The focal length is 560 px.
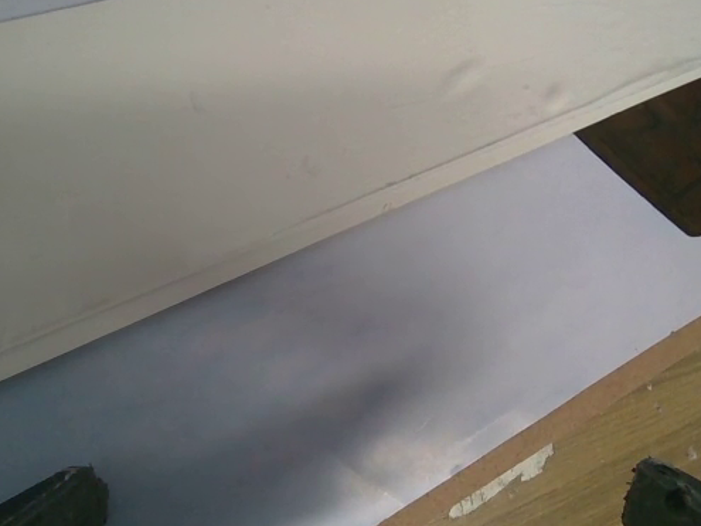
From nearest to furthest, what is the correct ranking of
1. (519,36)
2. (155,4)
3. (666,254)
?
(155,4)
(519,36)
(666,254)

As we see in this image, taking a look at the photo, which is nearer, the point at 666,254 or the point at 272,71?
the point at 272,71

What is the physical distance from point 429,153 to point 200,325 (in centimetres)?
6.1

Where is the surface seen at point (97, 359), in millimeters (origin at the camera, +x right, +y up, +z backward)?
(-45, -17, -98)

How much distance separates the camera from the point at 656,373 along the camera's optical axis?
0.519ft

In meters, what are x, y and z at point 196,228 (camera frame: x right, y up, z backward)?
(-0.029, 0.006, -0.105)

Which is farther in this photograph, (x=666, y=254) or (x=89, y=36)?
(x=666, y=254)

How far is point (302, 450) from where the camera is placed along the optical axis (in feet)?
0.372

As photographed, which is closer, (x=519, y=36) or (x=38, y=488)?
(x=38, y=488)

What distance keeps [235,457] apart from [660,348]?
0.124 metres

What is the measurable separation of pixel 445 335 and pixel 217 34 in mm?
78

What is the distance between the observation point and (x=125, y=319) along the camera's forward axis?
10.0 centimetres

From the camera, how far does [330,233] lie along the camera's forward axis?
11.6cm

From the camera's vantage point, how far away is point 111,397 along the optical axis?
0.326ft

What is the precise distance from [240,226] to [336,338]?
30 millimetres

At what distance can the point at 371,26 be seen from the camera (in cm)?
11.8

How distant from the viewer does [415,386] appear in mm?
124

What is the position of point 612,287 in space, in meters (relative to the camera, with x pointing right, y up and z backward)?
(0.070, -0.007, -0.147)

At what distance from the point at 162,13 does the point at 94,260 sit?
0.046 m

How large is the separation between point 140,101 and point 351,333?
0.060 m

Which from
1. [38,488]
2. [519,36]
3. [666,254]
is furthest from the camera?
[666,254]

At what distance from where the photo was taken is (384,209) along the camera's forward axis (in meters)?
0.120

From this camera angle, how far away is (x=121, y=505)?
0.327 ft
